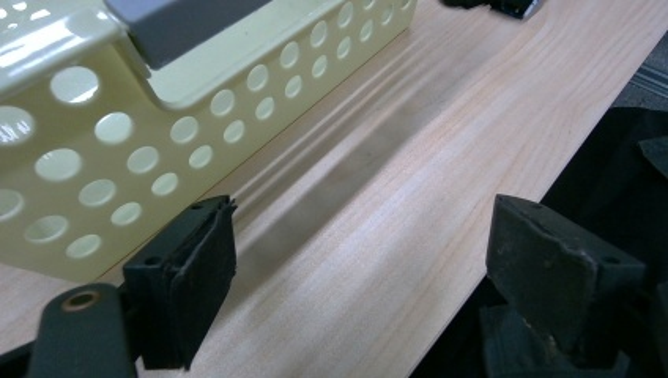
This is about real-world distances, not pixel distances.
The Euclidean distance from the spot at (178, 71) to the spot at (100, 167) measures 3.8 in.
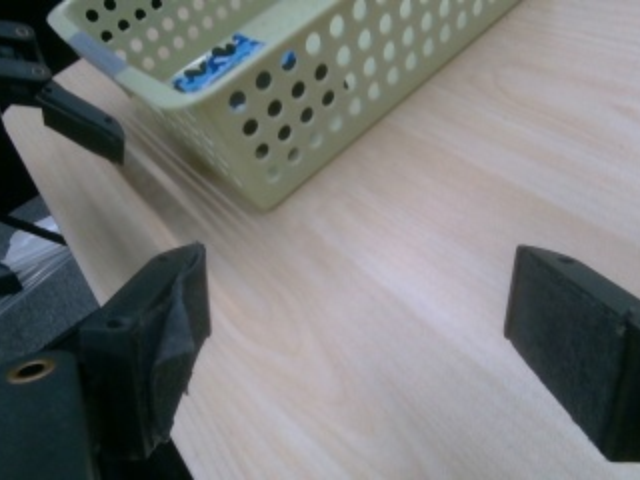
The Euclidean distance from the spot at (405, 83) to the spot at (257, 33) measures 6.8 in.
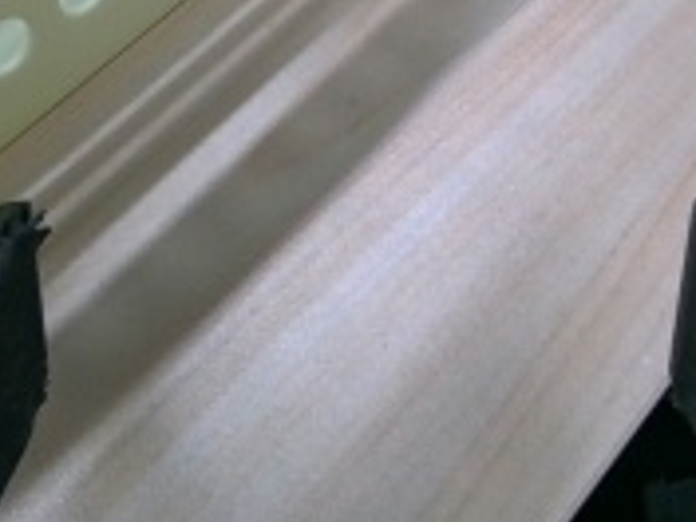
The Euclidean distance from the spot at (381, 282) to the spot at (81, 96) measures 2.3 in.
